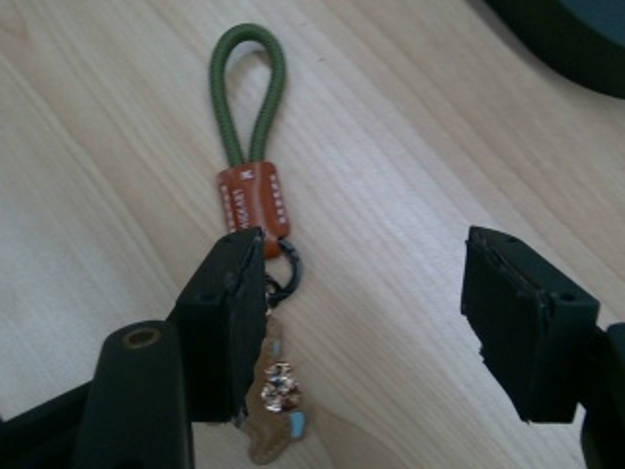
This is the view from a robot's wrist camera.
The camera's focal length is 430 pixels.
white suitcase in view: no
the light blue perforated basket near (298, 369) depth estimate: can't see any light blue perforated basket
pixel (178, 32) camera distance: 20.2 centimetres
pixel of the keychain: (252, 206)
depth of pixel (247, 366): 8.1 centimetres
